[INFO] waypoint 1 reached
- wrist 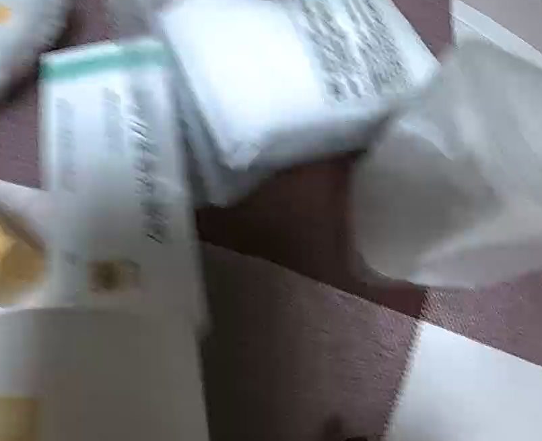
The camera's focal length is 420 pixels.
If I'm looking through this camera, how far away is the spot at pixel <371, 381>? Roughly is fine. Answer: about 5 inches
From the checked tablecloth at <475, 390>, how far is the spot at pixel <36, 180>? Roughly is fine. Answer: about 6 inches
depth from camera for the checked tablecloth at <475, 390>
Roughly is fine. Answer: about 5 inches
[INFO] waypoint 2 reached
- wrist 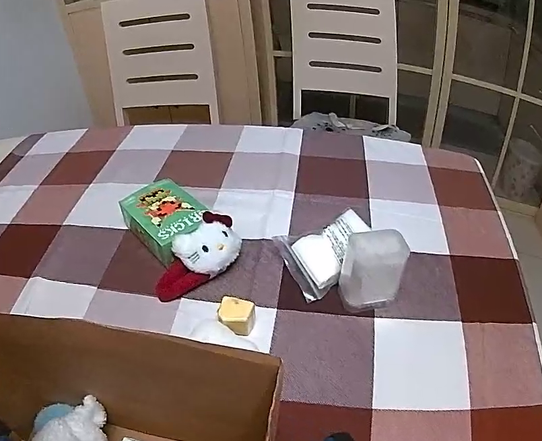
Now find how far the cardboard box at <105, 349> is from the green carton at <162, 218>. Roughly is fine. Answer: about 9 inches
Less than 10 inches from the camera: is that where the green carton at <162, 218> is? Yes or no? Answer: no
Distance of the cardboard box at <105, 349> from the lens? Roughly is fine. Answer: about 9 inches
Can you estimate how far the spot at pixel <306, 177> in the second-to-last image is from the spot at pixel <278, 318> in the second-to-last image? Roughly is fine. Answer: about 2 inches
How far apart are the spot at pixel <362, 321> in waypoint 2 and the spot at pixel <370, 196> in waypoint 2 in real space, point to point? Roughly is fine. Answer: about 8 inches
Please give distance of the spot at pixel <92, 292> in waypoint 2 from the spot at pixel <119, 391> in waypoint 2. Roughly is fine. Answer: about 7 inches
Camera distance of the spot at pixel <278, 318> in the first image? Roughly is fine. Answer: about 5 inches
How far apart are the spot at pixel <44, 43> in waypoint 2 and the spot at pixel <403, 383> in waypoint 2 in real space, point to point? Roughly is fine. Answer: about 53 inches
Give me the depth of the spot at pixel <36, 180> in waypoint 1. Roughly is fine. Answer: about 5 inches
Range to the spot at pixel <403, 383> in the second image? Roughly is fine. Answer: about 13 inches
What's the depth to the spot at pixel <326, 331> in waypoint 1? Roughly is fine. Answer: about 5 inches
